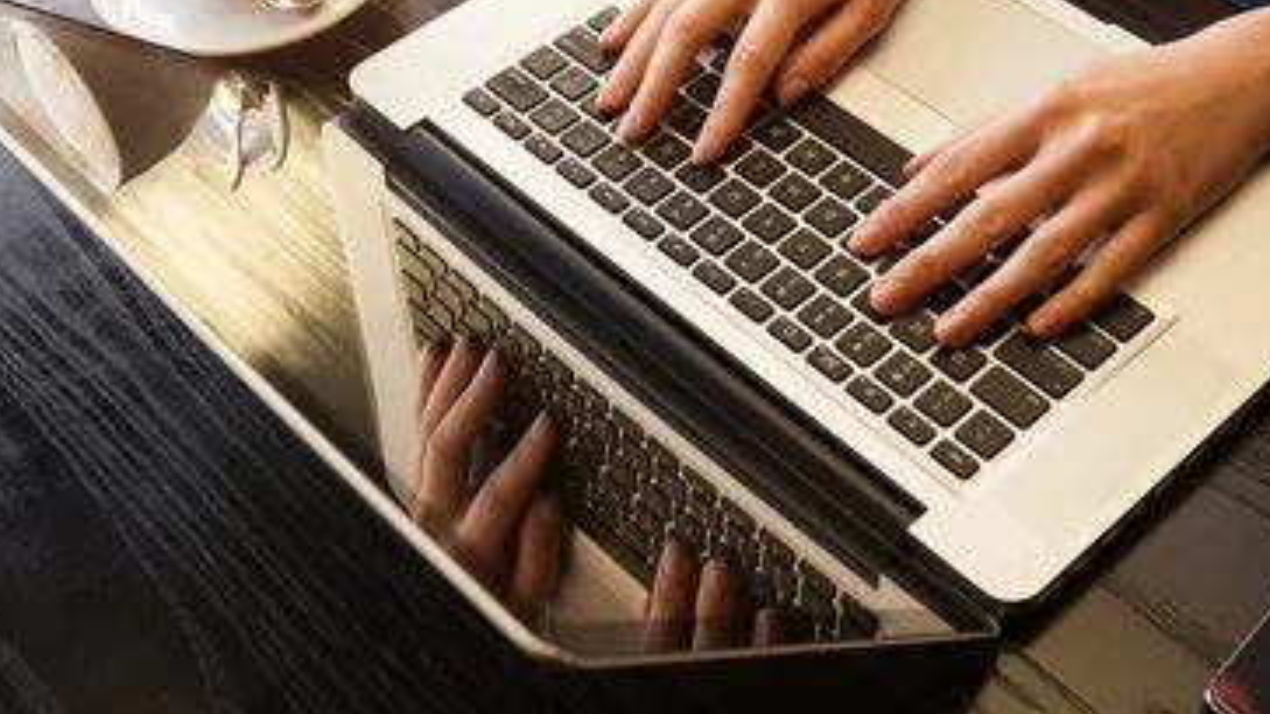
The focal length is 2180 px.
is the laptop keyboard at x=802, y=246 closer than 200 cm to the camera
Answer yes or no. yes
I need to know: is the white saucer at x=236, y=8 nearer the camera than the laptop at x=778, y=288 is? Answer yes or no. no
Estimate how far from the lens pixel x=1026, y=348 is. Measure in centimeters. roughly 77.0 cm
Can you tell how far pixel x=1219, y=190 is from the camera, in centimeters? roughly 81.9 cm
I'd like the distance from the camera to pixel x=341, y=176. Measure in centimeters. roughly 85.4 cm
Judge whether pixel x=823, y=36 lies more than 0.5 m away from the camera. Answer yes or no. yes
